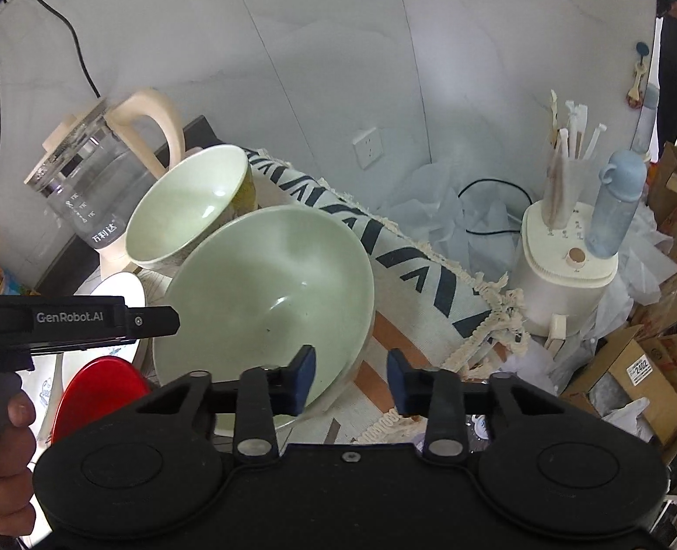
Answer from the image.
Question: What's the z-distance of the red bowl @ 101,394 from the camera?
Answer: 0.195 m

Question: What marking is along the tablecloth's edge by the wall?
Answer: It has a band of bold dark geometric stripes on a white background.

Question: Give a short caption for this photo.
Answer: Gripper above bowls on a cluttered table

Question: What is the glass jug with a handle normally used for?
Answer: It is normally used for holding and pouring liquids such as water.

